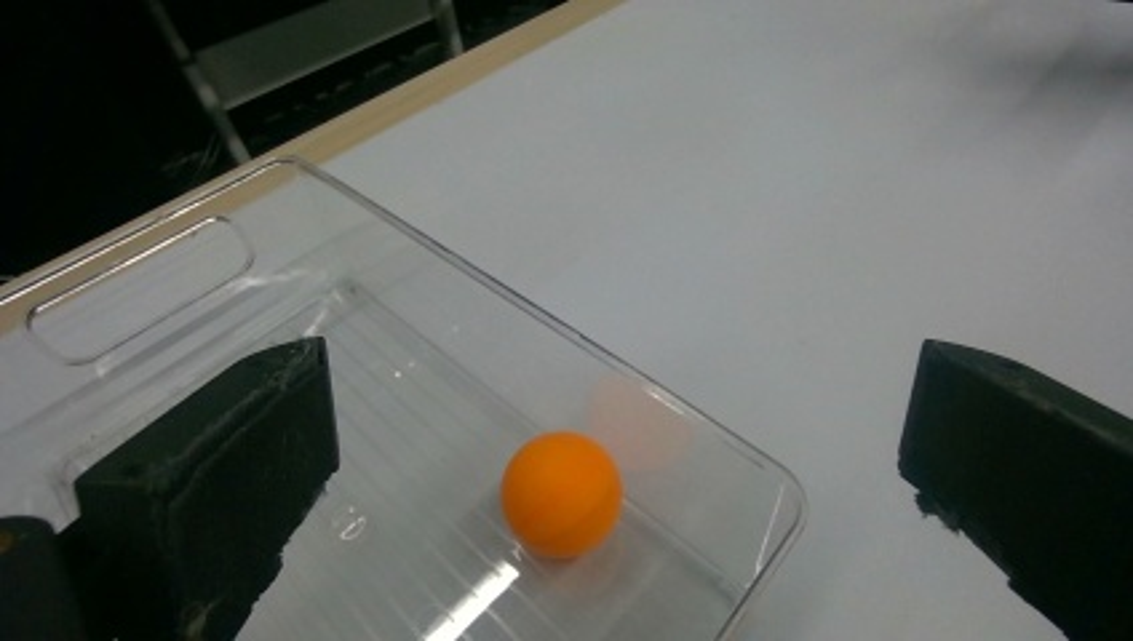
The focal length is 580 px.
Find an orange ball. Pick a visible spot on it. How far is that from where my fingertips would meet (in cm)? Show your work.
Where the fingertips would meet: pixel (616, 359), depth ≈ 11.4 cm
Orange ball: pixel (559, 487), depth ≈ 18.4 cm
Forward = object depth - fingertip depth = 18.4 - 11.4 = 7.0 cm
Right of the fingertips ≈ -1.2 cm
Down from the fingertips ≈ 4.5 cm
Total distance = √(forward² + right² + down²) = √(7.0² + (-1.2)² + 4.5²) = 8.4 cm
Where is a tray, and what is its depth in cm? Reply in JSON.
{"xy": [284, 260], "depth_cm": 33.7}
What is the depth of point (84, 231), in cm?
121.2
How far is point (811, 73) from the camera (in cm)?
42.9
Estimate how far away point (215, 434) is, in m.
0.062
